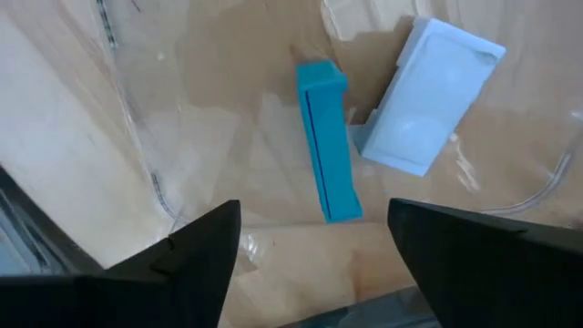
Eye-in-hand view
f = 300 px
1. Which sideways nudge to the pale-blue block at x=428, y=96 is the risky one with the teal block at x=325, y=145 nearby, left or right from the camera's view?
left
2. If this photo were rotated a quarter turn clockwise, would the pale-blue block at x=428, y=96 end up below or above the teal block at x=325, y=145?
below
